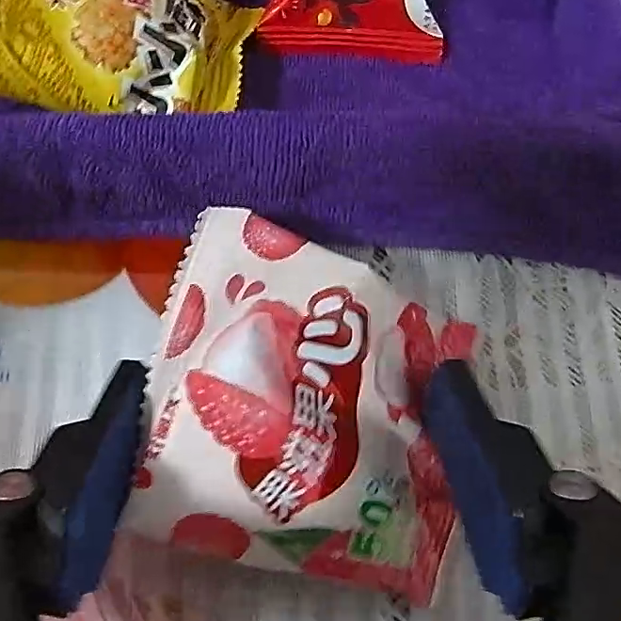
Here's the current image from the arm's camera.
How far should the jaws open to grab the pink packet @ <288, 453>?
5.3 cm
